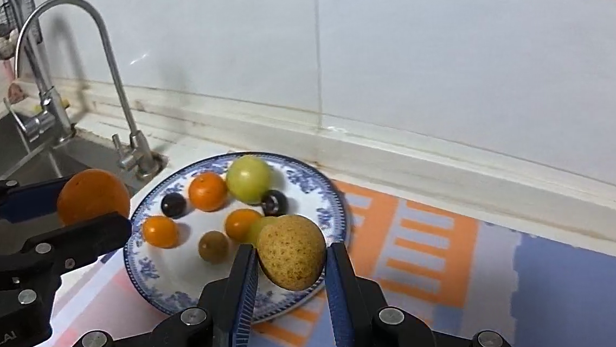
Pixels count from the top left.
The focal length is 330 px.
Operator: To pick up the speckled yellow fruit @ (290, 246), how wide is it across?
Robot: About 2.4cm
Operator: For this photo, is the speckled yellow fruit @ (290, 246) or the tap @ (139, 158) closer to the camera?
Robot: The speckled yellow fruit
